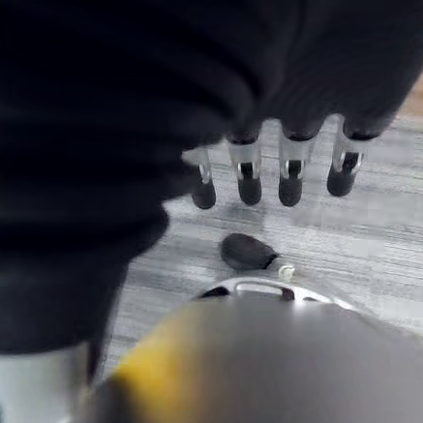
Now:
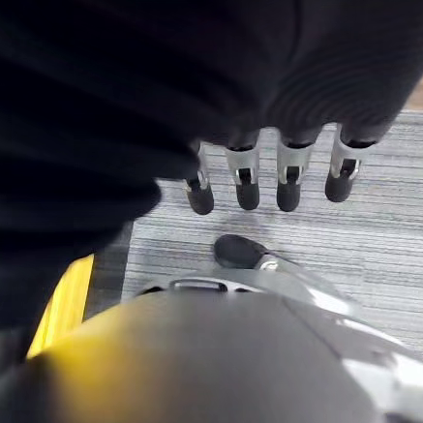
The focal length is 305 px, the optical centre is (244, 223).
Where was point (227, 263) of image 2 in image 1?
[235, 263]
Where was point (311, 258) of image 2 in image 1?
[318, 264]
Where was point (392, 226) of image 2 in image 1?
[403, 238]
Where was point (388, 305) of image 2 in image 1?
[393, 317]
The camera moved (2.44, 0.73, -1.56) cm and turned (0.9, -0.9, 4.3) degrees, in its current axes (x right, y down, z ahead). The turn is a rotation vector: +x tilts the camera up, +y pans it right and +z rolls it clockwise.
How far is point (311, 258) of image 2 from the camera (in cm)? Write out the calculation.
Match in image 1: (318, 264)
Lens distortion: small
Without the rotation = (318, 264) rotated by (-0.9, 0.9, -4.3) degrees = (326, 263)
Parallax in x = 326 - 311 = 15 px
Pixels from centre = 326 - 244 = 82 px
Depth = (focal length * move right - pixels from centre * move ahead) / parallax = (305 * 2.44 - 82 * (-1.56)) / 15 = (744.2 - (-127.92)) / 15 = 872.12 / 15 = 58.1 cm
